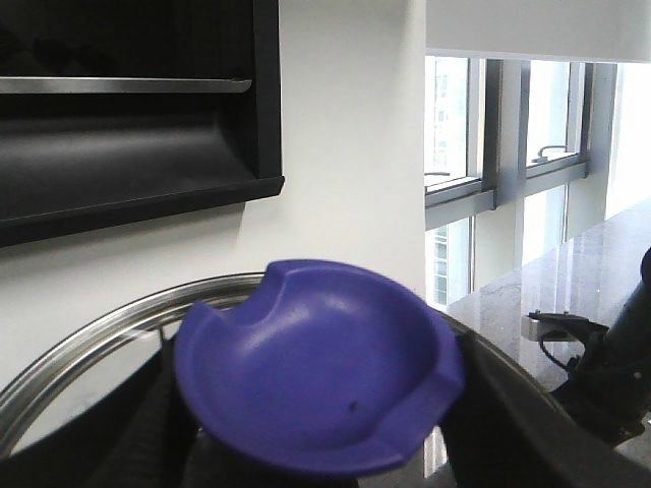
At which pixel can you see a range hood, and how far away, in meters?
(123, 122), 0.485 meters

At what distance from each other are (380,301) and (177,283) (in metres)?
0.488

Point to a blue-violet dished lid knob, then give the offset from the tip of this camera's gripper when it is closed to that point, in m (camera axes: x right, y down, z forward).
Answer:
(316, 367), offset (-0.002, 0.001, 0.002)

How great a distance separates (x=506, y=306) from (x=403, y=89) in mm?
467

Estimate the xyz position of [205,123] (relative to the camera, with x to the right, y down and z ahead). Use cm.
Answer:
(-13.0, -10.8, 54.3)

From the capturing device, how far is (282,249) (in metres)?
0.685

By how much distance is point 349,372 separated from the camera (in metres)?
0.117

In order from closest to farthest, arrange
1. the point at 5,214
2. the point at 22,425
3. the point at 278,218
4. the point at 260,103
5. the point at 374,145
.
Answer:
the point at 22,425, the point at 5,214, the point at 260,103, the point at 278,218, the point at 374,145

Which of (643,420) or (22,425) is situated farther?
(643,420)

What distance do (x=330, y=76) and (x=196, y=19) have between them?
224 millimetres

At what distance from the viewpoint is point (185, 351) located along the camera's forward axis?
3.78 inches

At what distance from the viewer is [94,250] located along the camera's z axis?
0.509 m

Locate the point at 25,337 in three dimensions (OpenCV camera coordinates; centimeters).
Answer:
(-27.9, 10.5, 47.1)

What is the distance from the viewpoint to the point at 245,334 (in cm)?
12.0

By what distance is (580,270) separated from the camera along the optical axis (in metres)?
1.154

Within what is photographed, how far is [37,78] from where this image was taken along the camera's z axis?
0.399 meters

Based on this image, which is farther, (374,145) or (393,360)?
(374,145)

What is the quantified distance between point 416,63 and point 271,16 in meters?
0.377

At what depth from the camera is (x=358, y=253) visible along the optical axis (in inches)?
31.37
